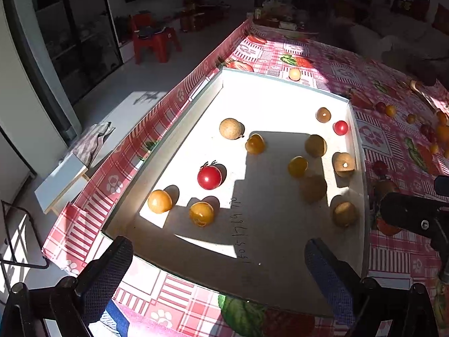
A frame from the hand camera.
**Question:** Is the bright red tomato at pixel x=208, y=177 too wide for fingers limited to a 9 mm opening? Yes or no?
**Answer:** Yes.

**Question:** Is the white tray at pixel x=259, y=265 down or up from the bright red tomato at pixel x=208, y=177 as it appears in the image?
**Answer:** Down.

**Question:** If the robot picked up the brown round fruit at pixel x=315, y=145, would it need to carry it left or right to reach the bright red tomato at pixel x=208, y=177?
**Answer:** Left.

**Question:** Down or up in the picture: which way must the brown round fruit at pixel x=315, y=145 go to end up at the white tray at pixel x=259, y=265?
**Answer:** Down.

